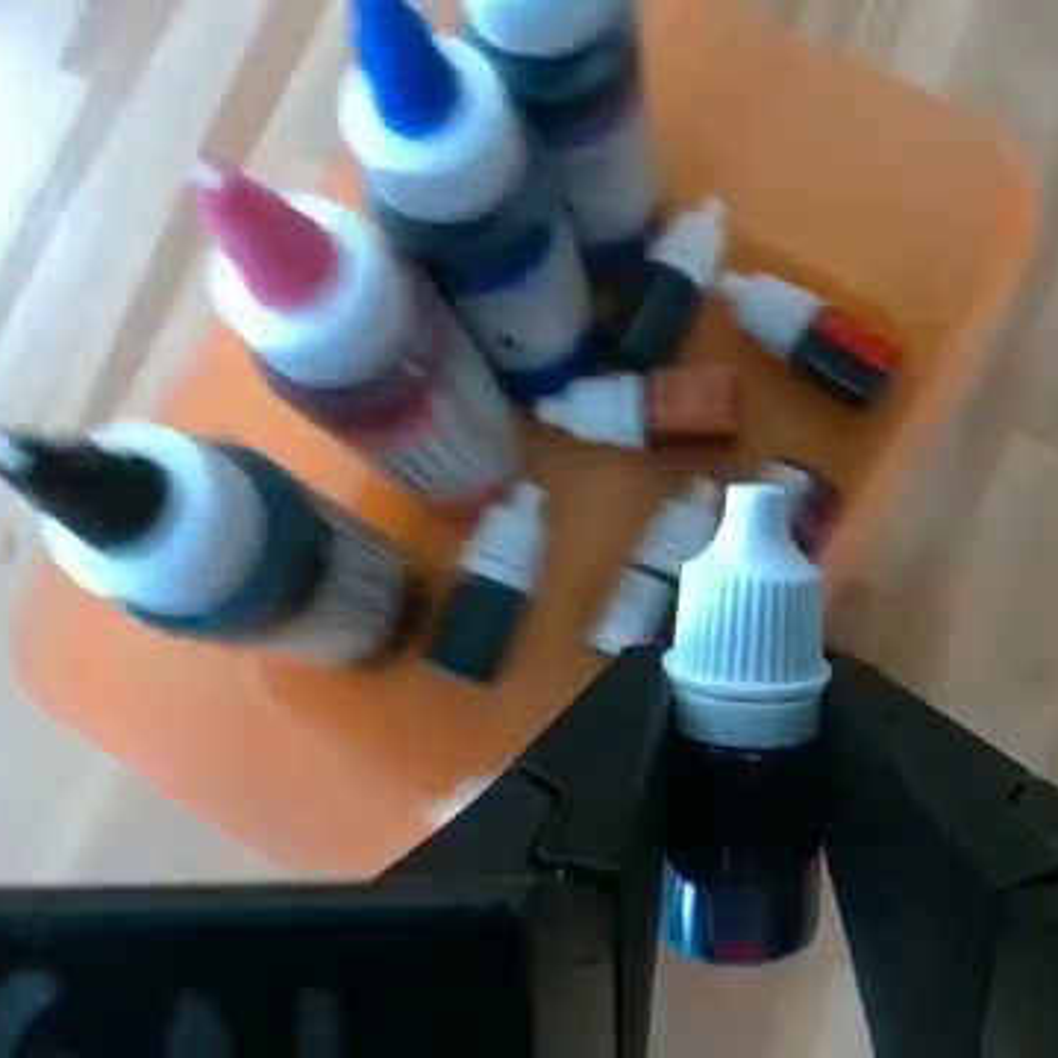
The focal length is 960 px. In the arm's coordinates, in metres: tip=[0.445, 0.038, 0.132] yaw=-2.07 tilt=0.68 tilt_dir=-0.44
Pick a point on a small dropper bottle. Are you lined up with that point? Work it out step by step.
Small dropper bottle: pixel (739, 692)
Going straight down, the gripper lands at: (762, 704)
Error right in the picture ≈ -0.003 m
Error up in the picture ≈ -0.003 m
Picture right, in the arm's axes = (cos(yaw), sin(yaw)) = (cos(-2.07), sin(-2.07)) = (-0.479, -0.878)
Picture up, in the arm's axes = (-sin(yaw), cos(yaw)) = (0.878, -0.479)
Move = error right × picture right + error up × picture up = -0.003 × (-0.479, -0.878) + (-0.003) × (0.878, -0.479) = (-0.001, 0.004) m
Target = tip + move = (0.445, 0.038) + (-0.001, 0.004) = (0.444, 0.042) m
Distance to move = √((-0.001)² + 0.004²) = 0.004 m
Lined up (within 0.02 m)? 0.004 < 0.02, so yes
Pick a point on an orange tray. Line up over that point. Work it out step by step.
Orange tray: pixel (933, 218)
Going straight down, the gripper lands at: (762, 704)
Error right in the picture ≈ 0.053 m
Error up in the picture ≈ 0.143 m
Picture right, in the arm's axes = (cos(yaw), sin(yaw)) = (cos(-2.07), sin(-2.07)) = (-0.479, -0.878)
Picture up, in the arm's axes = (-sin(yaw), cos(yaw)) = (0.878, -0.479)
Move = error right × picture right + error up × picture up = 0.053 × (-0.479, -0.878) + 0.143 × (0.878, -0.479) = (0.100, -0.115) m
Target = tip + move = (0.445, 0.038) + (0.100, -0.115) = (0.545, -0.077) m
Distance to move = √(0.100² + (-0.115)²) = 0.152 m
Lined up before the move (within 0.02 m)? 0.152 ≥ 0.02, so no
